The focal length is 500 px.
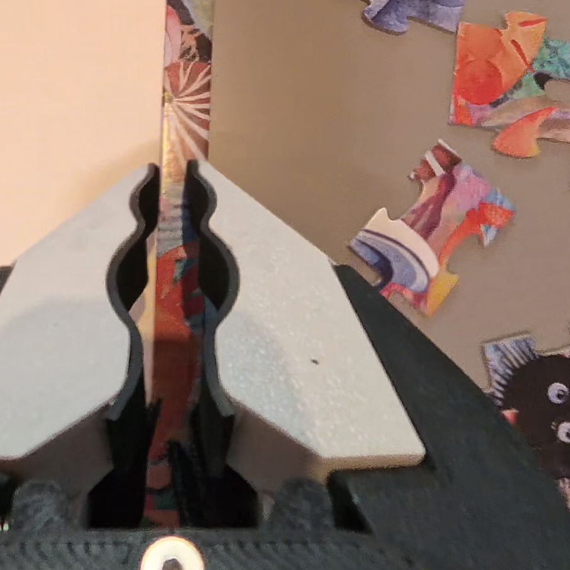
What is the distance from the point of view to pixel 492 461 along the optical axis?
0.073 meters

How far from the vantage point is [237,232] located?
10.4cm

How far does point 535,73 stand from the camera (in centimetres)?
18.2

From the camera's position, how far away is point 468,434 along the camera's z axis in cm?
7.6

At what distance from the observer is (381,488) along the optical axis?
2.66 inches

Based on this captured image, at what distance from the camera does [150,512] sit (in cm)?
15.2

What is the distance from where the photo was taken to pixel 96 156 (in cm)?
14.1

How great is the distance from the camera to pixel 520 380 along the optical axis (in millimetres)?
183

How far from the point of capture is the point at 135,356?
0.075 meters

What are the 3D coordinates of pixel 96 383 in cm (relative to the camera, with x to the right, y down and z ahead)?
(-2.8, 1.4, 7.1)
